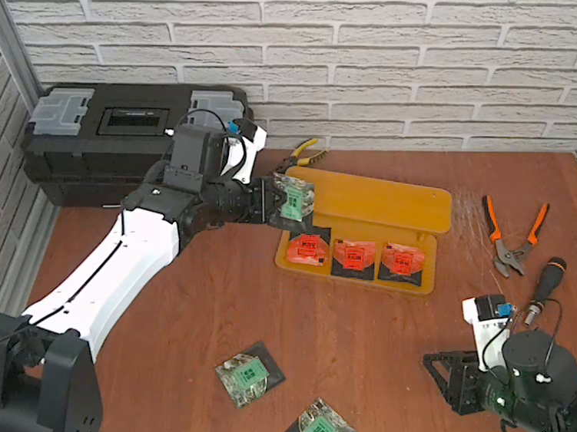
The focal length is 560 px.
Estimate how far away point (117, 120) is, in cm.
104.8
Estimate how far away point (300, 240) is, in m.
1.067
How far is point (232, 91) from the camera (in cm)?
110.2
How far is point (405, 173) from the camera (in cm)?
120.3
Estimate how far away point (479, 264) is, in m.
1.051
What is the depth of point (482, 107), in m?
1.185
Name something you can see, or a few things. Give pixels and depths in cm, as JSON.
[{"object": "black orange ratchet screwdriver", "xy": [557, 265], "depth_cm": 101.3}, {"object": "orange handled groove pliers", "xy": [505, 260], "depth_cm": 104.7}]
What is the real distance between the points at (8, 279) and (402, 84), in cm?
86.4
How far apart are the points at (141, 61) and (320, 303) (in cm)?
58.3
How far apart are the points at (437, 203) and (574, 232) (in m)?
0.345
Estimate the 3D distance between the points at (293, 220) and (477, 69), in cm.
53.0
